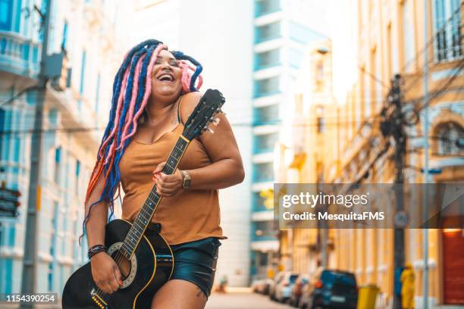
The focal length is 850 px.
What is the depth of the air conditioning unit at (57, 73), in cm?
825.0
